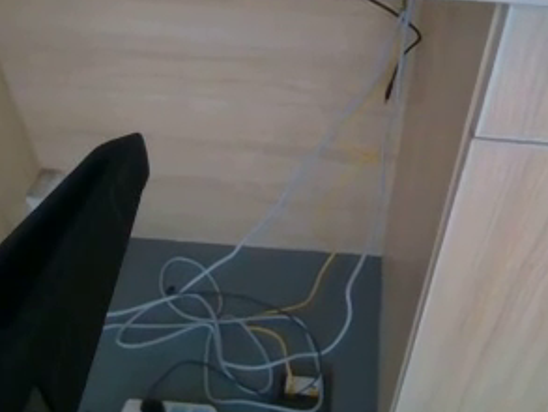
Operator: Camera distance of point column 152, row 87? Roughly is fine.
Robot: 45 inches
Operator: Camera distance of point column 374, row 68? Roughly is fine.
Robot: 41 inches
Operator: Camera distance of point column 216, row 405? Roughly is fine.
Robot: 48 inches
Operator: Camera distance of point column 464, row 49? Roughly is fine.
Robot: 21 inches
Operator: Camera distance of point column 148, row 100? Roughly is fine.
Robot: 46 inches
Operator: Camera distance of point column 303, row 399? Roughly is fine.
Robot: 47 inches
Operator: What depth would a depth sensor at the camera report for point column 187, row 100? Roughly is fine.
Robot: 45 inches
